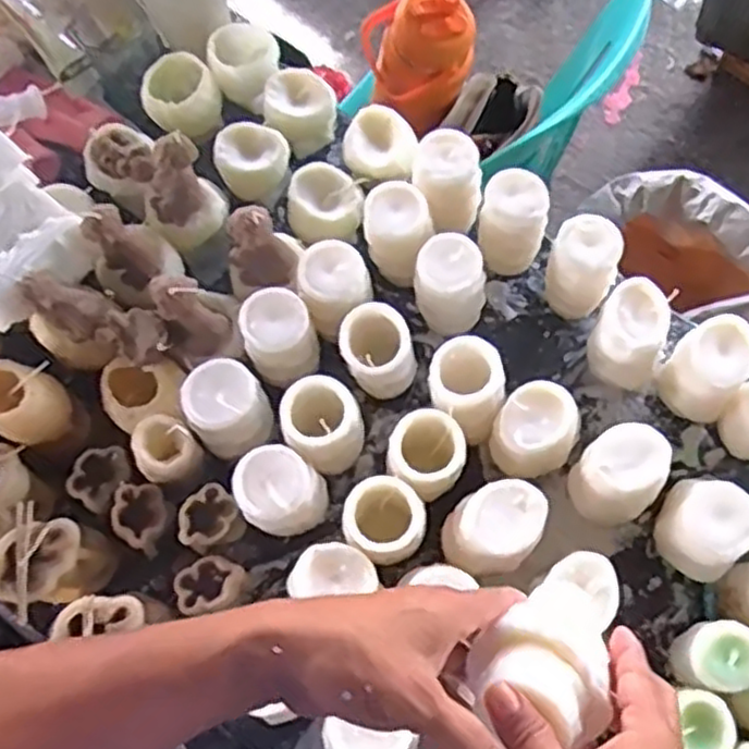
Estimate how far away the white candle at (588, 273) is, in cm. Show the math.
Edge pixels: (595, 214), (569, 319)
Actual size ≈ 10.4 cm
Size in pixels = √((595 − 569)² + (319 − 214)²) = 108 px
Focal length ≈ 770 px
Distance from the camera = focal length × actual size / size in pixels = 770 × 10.4 / 108 = 74.1 cm
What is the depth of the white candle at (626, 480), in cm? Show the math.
Edge pixels: (568, 474), (669, 474)
Actual size ≈ 8.8 cm
Size in pixels = 669 − 568 = 101 px
Distance from the camera = focal length × actual size / size in pixels = 770 × 8.8 / 101 = 67.1 cm
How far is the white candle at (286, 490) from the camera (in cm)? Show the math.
Edge pixels: (231, 490), (328, 490)
Actual size ≈ 7.9 cm
Size in pixels = 328 − 231 = 97 px
Distance from the camera = focal length × actual size / size in pixels = 770 × 7.9 / 97 = 62.7 cm
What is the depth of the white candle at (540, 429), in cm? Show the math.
Edge pixels: (535, 380), (535, 478)
Actual size ≈ 8.7 cm
Size in pixels = 478 − 380 = 98 px
Distance from the camera = focal length × actual size / size in pixels = 770 × 8.7 / 98 = 68.4 cm
